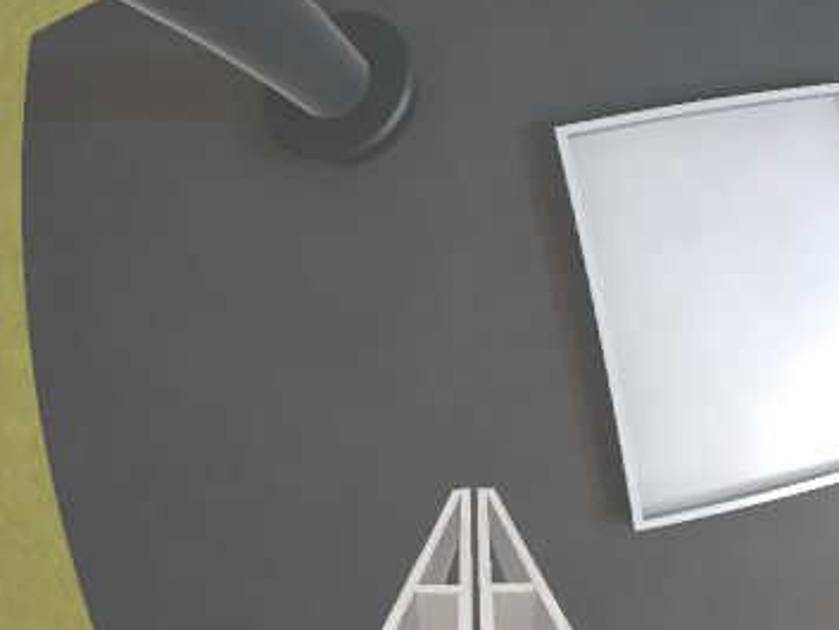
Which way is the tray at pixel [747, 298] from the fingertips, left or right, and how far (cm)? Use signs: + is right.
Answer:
14.4
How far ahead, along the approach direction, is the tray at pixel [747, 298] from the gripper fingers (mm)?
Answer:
198
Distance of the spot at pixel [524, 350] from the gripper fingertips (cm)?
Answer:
21.9
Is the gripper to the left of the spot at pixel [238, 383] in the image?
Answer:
no
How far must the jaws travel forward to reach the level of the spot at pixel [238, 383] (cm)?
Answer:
22.6
